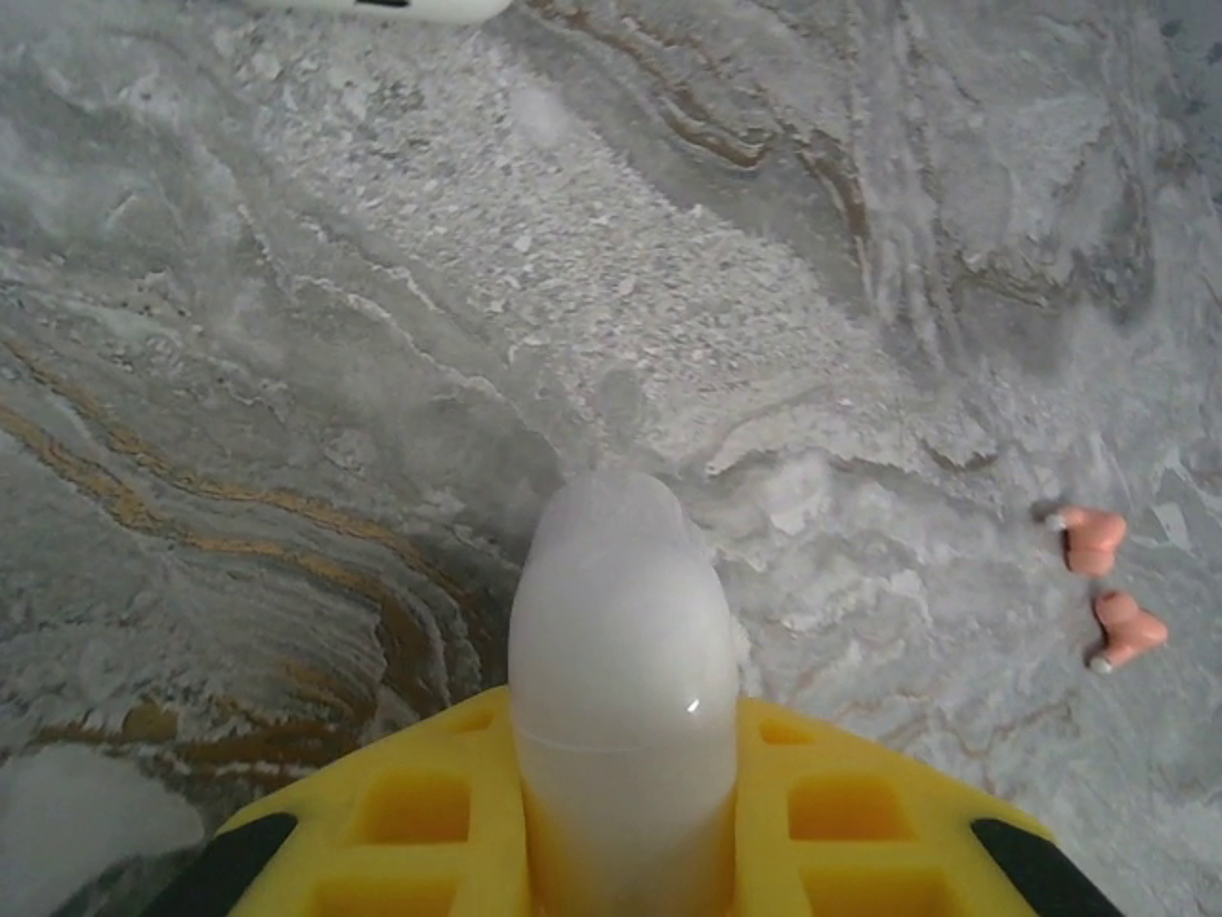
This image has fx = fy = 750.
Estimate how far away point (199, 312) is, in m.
0.10
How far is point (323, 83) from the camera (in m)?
0.11
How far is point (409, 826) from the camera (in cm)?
7.0
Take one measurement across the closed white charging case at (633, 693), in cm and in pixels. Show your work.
Real span ~ 2.1 cm
Edges: (512, 693), (737, 693)
Apparent span = 737 - 512 = 225 px
